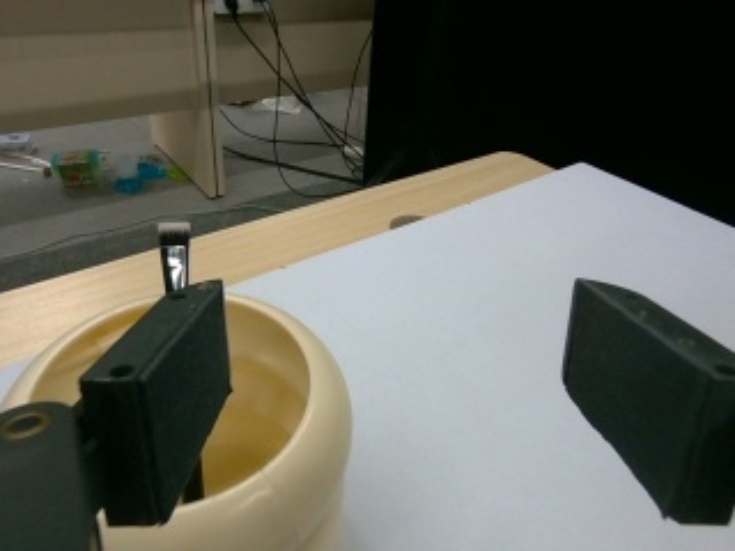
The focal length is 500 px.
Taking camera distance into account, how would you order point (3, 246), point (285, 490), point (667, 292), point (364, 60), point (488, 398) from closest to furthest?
point (285, 490)
point (488, 398)
point (667, 292)
point (3, 246)
point (364, 60)

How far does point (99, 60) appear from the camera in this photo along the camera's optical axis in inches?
50.01

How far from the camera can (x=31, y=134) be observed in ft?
6.490

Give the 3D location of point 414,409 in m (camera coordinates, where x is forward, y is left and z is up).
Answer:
(0.270, -0.025, -0.073)

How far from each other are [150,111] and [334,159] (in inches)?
29.36

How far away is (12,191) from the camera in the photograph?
64.64 inches

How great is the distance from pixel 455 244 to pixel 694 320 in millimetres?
177

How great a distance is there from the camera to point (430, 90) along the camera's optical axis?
1288 mm

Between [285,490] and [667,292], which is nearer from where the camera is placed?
[285,490]

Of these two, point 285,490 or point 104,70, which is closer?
point 285,490

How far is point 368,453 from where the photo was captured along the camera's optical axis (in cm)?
24.6

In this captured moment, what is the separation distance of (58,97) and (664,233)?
1.414 meters

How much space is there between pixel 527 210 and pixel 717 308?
16.7 centimetres

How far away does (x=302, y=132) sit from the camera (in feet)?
7.043

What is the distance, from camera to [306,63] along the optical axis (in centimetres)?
157.1

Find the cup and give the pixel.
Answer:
(295, 391)

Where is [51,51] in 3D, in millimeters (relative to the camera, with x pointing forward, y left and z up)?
(1204, 778, 552)

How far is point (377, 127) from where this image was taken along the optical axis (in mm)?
1384
